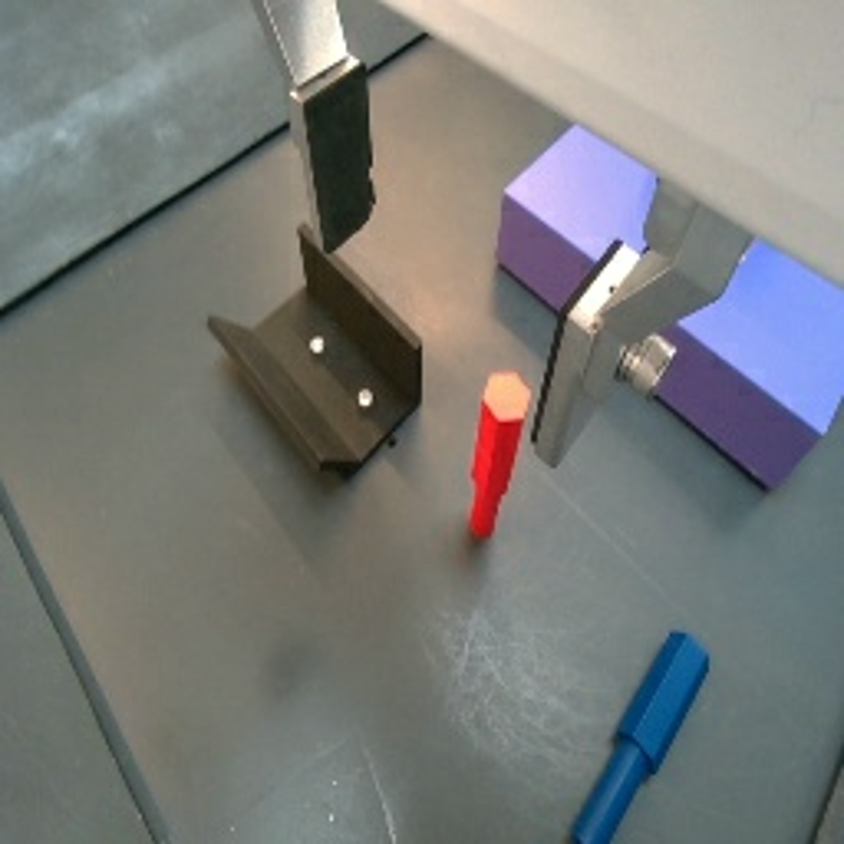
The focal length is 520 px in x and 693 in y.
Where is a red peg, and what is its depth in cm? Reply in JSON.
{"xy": [492, 453], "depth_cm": 25.0}
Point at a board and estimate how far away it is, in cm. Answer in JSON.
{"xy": [779, 344], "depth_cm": 31.5}
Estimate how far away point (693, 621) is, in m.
0.296
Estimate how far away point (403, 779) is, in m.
0.259
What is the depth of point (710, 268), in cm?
8.5
